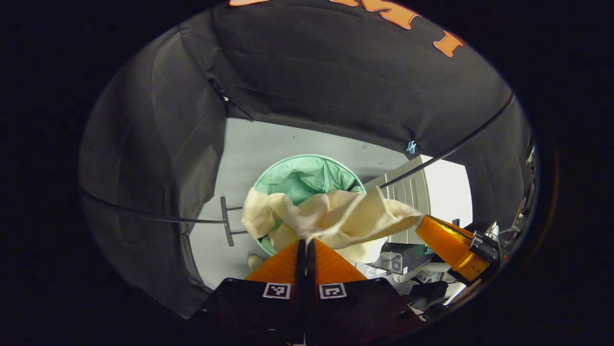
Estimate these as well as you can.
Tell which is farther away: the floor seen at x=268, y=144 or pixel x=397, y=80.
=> floor seen at x=268, y=144
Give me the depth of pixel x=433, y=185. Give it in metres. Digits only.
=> 0.478
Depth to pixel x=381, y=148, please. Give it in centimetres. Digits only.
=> 110.2
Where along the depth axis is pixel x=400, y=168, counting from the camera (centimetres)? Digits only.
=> 66.1
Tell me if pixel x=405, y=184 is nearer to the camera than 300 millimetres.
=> No
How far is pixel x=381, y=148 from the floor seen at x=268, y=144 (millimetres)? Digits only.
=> 851
